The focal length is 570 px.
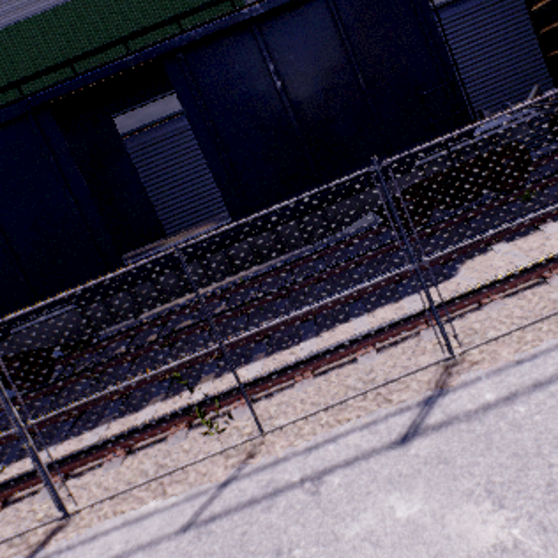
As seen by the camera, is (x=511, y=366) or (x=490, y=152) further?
(x=490, y=152)

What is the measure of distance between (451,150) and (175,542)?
7.29m

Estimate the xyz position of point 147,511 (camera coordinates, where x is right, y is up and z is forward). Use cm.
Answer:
(-116, -211, 575)

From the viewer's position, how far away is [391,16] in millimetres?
8942

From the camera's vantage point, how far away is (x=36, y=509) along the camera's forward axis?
6.72m

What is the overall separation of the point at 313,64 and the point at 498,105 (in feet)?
24.0

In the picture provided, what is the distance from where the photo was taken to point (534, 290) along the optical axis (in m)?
6.04

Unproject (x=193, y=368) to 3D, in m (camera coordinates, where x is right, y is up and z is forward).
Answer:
(-1.22, -1.29, 9.04)

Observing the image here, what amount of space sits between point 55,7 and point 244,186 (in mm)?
8342

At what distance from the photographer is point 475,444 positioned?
14.3ft

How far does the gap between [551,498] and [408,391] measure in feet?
6.35

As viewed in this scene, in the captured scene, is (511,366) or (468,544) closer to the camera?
(468,544)

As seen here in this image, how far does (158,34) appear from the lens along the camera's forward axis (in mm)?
14146

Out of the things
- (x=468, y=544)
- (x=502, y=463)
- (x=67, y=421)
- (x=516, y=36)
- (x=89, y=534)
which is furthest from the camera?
(x=516, y=36)

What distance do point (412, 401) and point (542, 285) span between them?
2.16m

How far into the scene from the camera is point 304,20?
907 cm

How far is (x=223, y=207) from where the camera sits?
1533 centimetres

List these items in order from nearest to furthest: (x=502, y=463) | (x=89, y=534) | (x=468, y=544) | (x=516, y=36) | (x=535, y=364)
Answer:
(x=468, y=544) → (x=502, y=463) → (x=535, y=364) → (x=89, y=534) → (x=516, y=36)

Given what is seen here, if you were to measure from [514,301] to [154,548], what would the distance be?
13.7 ft

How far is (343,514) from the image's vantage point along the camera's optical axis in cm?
436

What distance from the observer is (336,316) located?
835 cm

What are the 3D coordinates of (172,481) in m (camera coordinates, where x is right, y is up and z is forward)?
(-0.99, -1.95, 6.02)

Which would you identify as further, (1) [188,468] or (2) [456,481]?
(1) [188,468]
